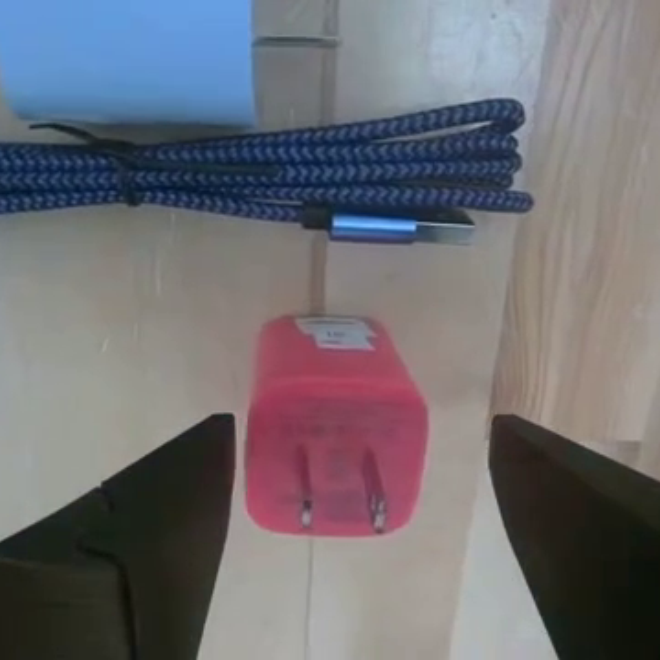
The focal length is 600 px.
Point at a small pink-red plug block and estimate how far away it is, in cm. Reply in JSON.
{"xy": [338, 431], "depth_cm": 10.9}
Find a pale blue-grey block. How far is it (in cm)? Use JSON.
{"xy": [125, 54], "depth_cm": 9.9}
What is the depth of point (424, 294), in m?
0.14
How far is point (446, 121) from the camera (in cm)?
10.9
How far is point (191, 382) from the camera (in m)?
0.15
